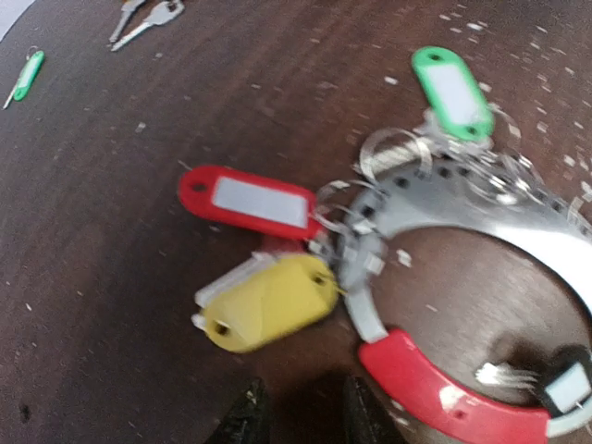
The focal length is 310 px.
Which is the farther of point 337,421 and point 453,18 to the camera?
point 453,18

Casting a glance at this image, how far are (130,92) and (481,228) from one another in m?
0.18

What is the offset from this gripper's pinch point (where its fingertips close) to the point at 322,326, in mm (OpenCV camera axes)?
(5, -21, 7)

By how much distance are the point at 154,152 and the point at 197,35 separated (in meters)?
0.07

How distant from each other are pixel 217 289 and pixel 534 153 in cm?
13.3

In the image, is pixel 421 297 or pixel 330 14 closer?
pixel 421 297

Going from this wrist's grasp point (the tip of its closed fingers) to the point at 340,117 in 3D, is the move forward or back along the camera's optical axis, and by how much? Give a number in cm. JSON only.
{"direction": "forward", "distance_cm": 2.1}

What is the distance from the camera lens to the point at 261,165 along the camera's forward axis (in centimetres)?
11.6

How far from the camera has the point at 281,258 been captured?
0.10 m

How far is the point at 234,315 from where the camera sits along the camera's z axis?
0.10m

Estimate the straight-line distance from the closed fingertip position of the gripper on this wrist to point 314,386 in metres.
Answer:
0.004

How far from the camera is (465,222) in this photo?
0.326 ft

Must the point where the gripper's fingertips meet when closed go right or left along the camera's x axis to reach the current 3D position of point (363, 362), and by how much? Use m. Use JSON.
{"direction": "right", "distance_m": 0.018}

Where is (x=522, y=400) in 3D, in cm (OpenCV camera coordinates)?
(7.9, 6.2, 8.3)

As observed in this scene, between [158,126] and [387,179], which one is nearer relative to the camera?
[387,179]

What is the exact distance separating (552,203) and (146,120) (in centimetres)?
18.2

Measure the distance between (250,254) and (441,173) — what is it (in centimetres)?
7.5

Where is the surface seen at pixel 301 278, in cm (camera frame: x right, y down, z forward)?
(-0.1, 1.5, 9.6)

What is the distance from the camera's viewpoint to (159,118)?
13.0cm

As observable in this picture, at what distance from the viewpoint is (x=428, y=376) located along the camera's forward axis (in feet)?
0.28

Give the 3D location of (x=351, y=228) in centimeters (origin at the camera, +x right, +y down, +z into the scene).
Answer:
(1.6, -0.1, 10.4)

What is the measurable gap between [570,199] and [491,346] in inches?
2.65

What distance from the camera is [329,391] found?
0.314ft

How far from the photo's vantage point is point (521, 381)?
0.08 m

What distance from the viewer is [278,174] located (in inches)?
4.49
